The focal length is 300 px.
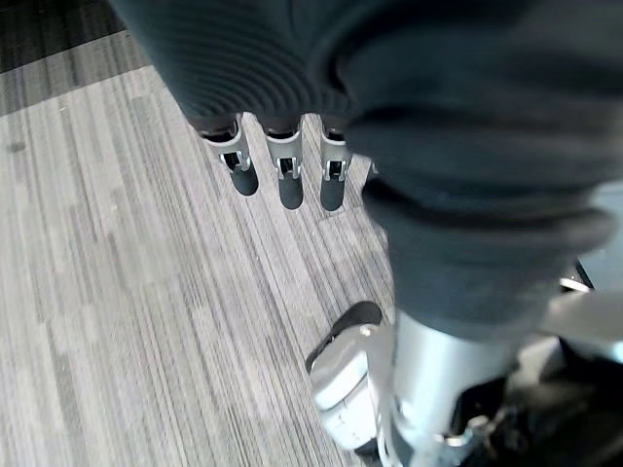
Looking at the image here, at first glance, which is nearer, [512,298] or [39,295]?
[512,298]

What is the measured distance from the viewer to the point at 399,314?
4.56 inches

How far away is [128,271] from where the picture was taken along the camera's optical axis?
0.589 meters

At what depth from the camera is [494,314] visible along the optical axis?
93 mm

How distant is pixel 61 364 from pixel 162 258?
0.838 feet

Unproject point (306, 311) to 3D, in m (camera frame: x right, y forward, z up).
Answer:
(-0.025, 0.574, -0.114)

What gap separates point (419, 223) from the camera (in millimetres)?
75

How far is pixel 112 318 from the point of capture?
570 mm

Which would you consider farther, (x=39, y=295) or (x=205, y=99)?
(x=39, y=295)

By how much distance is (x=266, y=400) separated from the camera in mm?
542

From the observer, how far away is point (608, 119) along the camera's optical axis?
60 millimetres

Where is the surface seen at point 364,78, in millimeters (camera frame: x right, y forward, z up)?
(9, 62, 35)

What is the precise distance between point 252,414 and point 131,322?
281mm

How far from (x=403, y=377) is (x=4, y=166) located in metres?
0.898

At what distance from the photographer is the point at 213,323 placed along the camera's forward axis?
22.39 inches

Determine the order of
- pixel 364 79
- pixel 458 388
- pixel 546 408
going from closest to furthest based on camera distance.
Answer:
pixel 364 79, pixel 458 388, pixel 546 408

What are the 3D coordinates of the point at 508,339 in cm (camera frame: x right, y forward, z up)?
(6.4, 10.3, -3.0)

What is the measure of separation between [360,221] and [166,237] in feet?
1.269

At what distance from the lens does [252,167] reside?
156 millimetres

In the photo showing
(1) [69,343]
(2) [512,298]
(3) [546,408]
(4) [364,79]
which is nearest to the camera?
(4) [364,79]

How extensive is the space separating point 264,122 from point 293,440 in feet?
1.851

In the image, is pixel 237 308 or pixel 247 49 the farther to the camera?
pixel 237 308

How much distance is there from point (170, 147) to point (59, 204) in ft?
0.815
